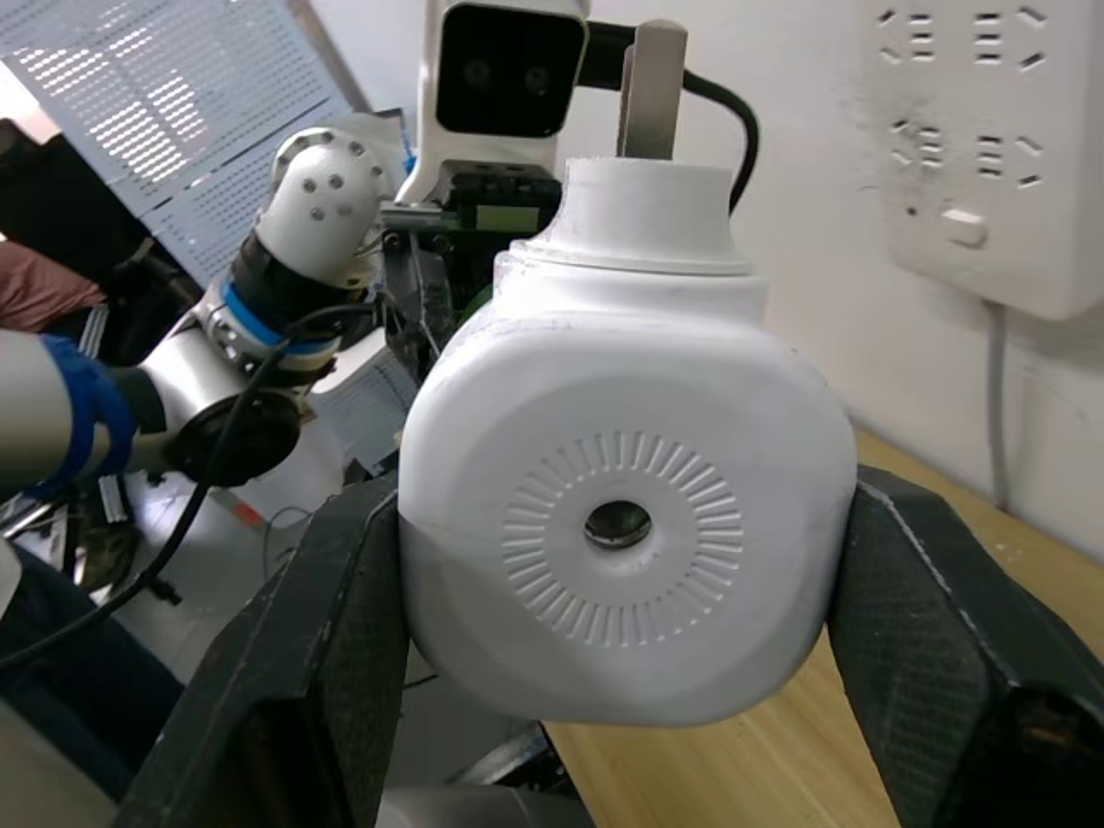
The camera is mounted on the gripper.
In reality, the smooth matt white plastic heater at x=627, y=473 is 5.6 cm wide.
